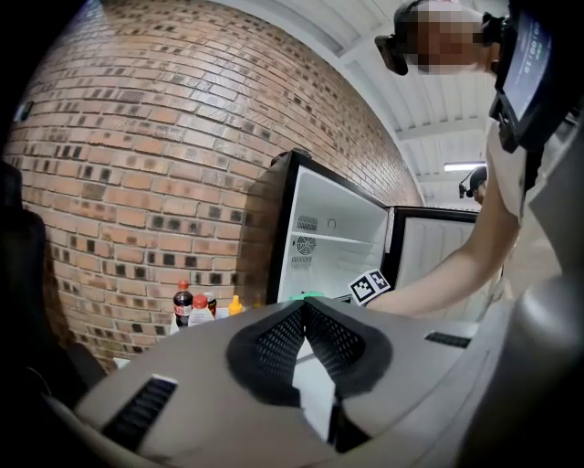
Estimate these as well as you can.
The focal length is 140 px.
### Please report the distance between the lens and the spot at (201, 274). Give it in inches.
~16.7 inches

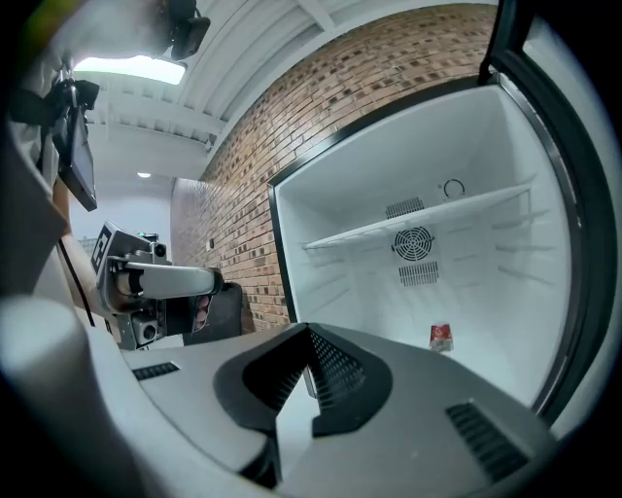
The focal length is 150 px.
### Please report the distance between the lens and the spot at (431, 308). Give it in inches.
~10.4 inches

